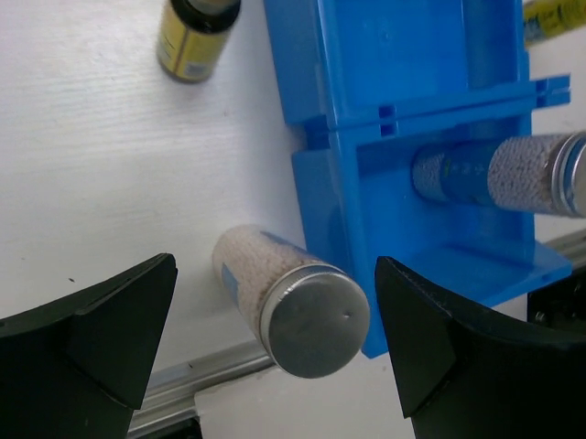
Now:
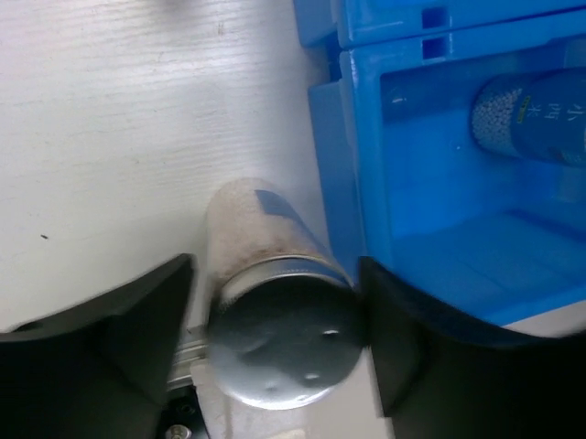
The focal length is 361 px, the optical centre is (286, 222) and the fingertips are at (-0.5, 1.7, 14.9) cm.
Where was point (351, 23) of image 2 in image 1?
[336, 114]
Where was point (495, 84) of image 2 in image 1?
[426, 151]
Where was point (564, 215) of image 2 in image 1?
[485, 245]
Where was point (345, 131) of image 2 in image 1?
[332, 184]
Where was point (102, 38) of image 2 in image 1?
[135, 118]
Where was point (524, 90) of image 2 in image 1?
[445, 154]
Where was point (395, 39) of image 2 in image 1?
[363, 124]
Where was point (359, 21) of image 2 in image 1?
[341, 113]
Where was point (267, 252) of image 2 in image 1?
[292, 266]
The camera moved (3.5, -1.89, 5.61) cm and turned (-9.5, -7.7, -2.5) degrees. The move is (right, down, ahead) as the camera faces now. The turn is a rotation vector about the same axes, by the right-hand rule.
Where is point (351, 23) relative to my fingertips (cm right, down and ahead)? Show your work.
Same point in image 1: (336, 114)
Lens distortion: small
Corrected for the turn = (336, 114) rotated by (9.5, 7.7, 2.5) degrees = (399, 44)
Parallax in x = 399 - 351 = 48 px
Pixels from centre = 399 - 286 = 113 px
Depth = (focal length * move right - pixels from centre * move ahead) / parallax = (361 * 3.5 - 113 * 5.61) / 48 = (1263.5 - 633.93) / 48 = 629.57 / 48 = 13.1 cm
Right of the camera = (x - centre x) * depth / focal length = (351 - 286) * 13.1 / 361 = 2.4 cm
Down from the camera = (y - centre y) * depth / focal length = (23 - 222) * 13.1 / 361 = -7.2 cm
From the fingertips = (right, down, depth) - fingertips = (2.4, -7.2, 13.1) - (-0.5, 1.7, 14.9) = (2.9, -8.9, -1.8) cm
Is that point where the fingertips would close? no
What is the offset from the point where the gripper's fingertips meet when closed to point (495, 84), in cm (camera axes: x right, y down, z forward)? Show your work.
Same point in image 1: (426, 151)
Lens distortion: small
Corrected for the turn = (426, 151) rotated by (9.5, 7.7, 2.5) degrees = (499, 87)
Parallax in x = 499 - 495 = 4 px, too small to triangulate
Depth ~ 25.5 cm
Right of the camera ~ 15.0 cm
Down from the camera ~ -9.9 cm
From the fingertips = (right, down, depth) - fingertips = (15.0, -9.9, 25.5) - (-0.5, 1.7, 14.9) = (15.5, -11.6, 10.6) cm
Is that point where the fingertips would close? no
